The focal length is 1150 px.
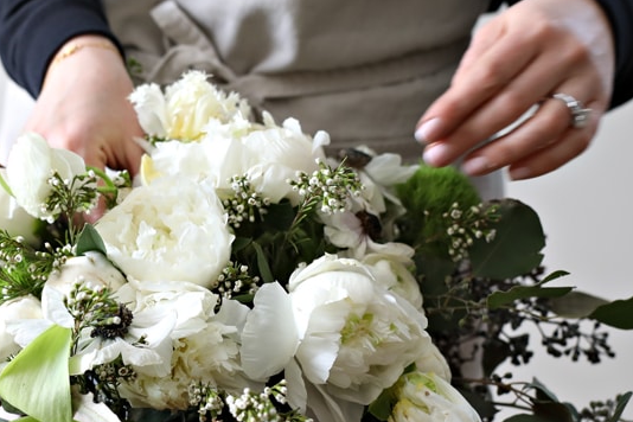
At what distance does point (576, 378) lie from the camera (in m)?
1.68

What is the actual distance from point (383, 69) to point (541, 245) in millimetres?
293

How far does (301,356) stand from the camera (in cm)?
56

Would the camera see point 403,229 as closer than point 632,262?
Yes

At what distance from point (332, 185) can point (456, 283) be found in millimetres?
147

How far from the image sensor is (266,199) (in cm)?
62

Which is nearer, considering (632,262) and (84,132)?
(84,132)

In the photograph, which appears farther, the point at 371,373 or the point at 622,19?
the point at 622,19

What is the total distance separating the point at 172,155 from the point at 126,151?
0.13 metres

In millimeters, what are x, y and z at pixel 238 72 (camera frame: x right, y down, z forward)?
(-66, -116, 983)

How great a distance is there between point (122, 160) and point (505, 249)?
0.25 metres

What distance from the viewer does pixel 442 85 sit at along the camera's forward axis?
3.27 feet

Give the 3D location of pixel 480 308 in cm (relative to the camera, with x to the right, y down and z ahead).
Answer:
(10, 6, 69)

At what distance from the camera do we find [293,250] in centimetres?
64

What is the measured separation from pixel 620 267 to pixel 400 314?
3.69ft

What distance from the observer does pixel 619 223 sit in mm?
1619

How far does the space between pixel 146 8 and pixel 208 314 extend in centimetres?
51

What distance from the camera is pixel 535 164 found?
79 cm

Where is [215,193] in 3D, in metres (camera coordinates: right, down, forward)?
(-0.05, -0.01, 0.59)

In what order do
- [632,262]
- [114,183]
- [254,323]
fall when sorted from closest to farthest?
[254,323] < [114,183] < [632,262]

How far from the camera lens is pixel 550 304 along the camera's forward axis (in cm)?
75

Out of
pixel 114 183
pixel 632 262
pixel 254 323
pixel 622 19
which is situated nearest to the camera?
pixel 254 323

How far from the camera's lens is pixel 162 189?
59cm
